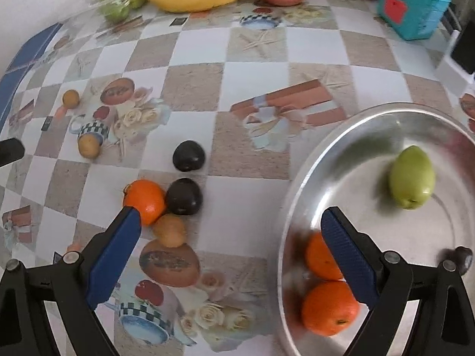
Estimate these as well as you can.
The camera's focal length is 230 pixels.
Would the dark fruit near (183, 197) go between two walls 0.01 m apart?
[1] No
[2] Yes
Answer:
1
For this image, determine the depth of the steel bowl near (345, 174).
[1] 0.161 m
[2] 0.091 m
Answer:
1
